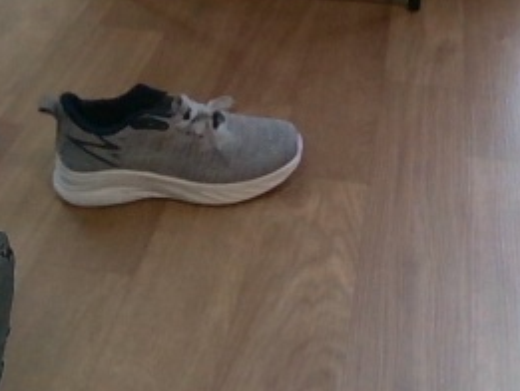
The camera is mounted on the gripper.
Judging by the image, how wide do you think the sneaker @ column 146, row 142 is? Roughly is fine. Approximately 105mm
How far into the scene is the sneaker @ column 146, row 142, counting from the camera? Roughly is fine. Approximately 829mm
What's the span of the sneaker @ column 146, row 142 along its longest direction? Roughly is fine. Approximately 262mm
